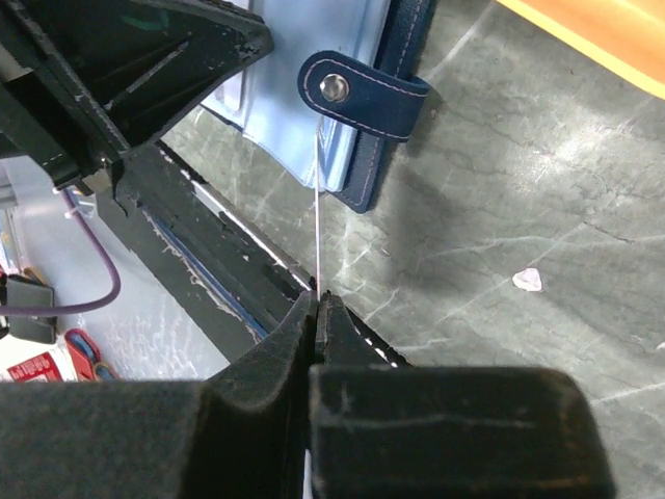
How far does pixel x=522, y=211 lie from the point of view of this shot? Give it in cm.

That's 15.2cm.

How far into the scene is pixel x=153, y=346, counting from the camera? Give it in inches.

17.6in or so.

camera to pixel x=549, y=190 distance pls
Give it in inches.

It's about 5.7in away.

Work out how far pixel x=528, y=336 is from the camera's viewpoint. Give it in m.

Pixel x=528, y=336 sits about 0.165m away.

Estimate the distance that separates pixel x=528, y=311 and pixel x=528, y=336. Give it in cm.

~1.0cm

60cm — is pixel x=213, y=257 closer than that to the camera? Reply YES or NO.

YES

